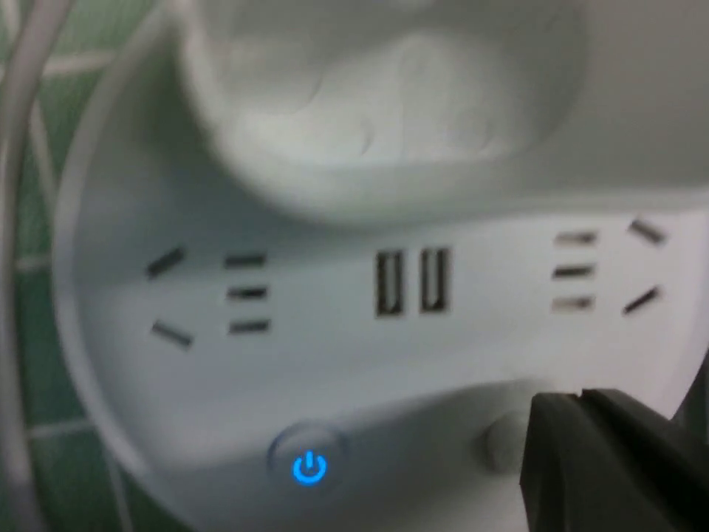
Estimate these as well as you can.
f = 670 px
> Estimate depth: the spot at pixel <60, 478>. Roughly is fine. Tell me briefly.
The depth is 16 cm.
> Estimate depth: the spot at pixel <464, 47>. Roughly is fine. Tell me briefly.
The depth is 12 cm.
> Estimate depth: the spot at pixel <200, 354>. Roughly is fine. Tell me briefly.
The depth is 12 cm.
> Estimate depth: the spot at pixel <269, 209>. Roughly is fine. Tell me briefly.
The depth is 12 cm.
